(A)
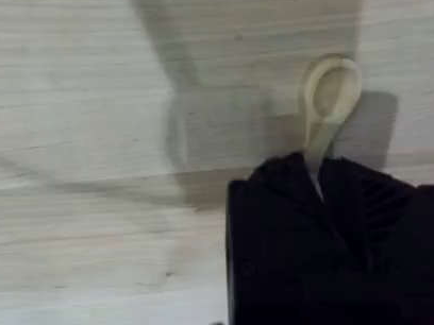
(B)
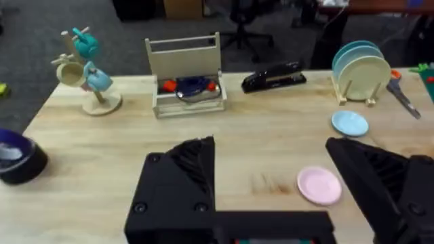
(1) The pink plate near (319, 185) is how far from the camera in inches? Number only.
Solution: 18.7
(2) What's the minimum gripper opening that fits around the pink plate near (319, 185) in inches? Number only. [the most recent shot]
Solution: 3.3
